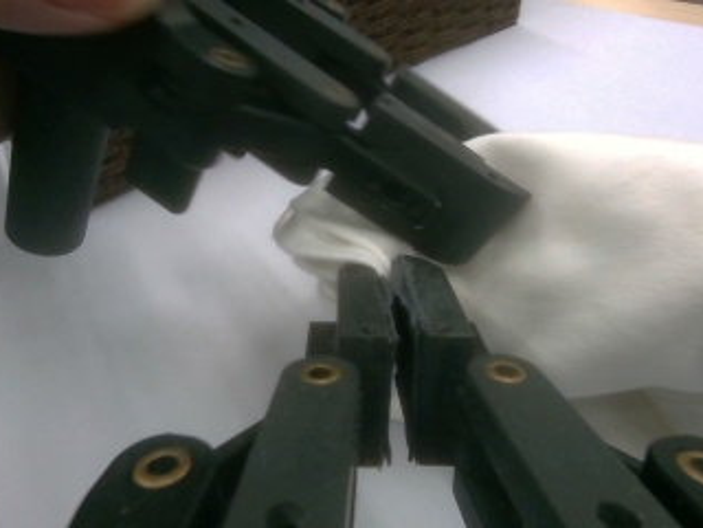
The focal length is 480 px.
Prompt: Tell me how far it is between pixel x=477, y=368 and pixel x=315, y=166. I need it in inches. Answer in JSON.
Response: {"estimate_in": 2.0}

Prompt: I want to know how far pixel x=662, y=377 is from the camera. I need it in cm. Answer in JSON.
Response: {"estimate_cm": 9.6}

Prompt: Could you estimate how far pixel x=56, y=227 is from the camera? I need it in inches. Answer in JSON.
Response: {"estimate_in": 5.9}

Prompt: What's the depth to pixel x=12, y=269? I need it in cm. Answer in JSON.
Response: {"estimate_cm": 25.6}

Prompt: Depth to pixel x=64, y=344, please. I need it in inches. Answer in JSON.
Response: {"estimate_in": 8.3}

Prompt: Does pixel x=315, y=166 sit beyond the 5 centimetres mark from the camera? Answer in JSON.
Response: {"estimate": true}

